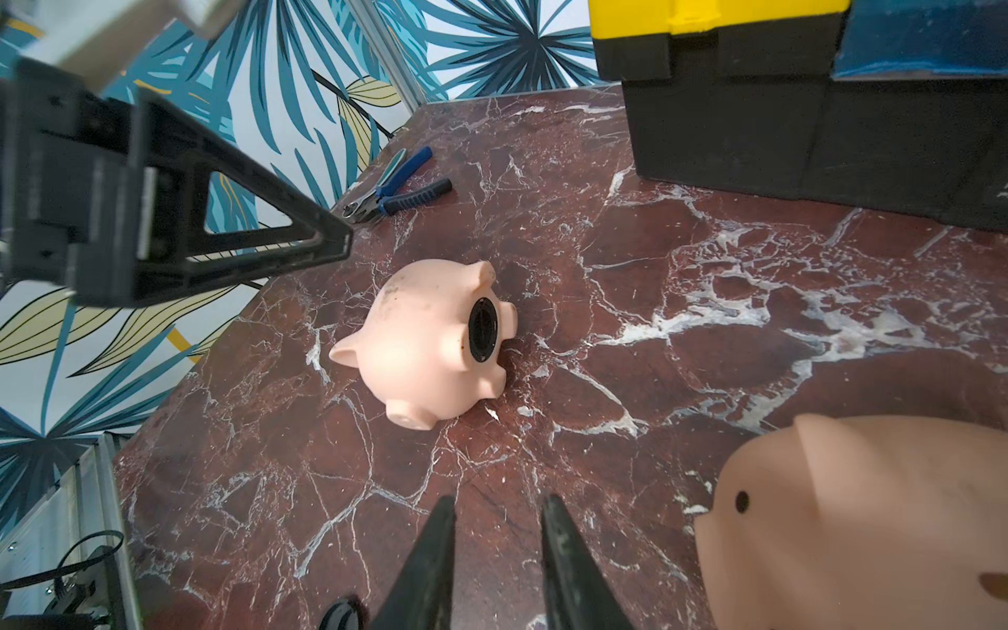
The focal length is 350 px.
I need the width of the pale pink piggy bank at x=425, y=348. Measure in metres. 0.105
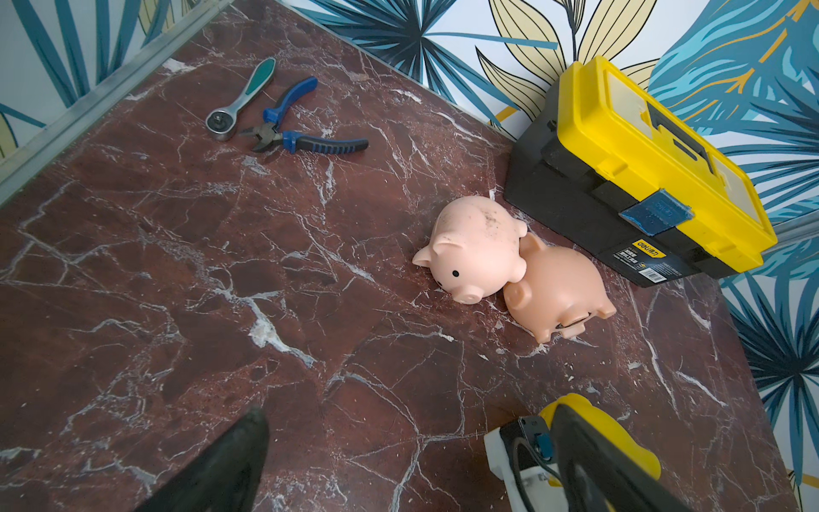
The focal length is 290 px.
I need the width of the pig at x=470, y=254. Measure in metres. 0.109
